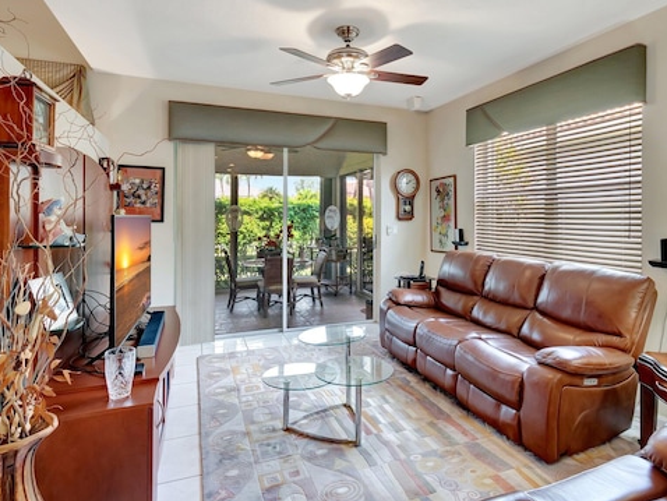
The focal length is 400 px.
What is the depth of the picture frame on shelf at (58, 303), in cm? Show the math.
Endpoints: (43, 275), (65, 330)
Real span ≈ 29.3 cm
Span in the image = √((65 - 43)² + (330 - 275)²) = 59 px
Depth = focal length × real span / span in the image = 400 × 29.3 / 59 = 198.6 cm
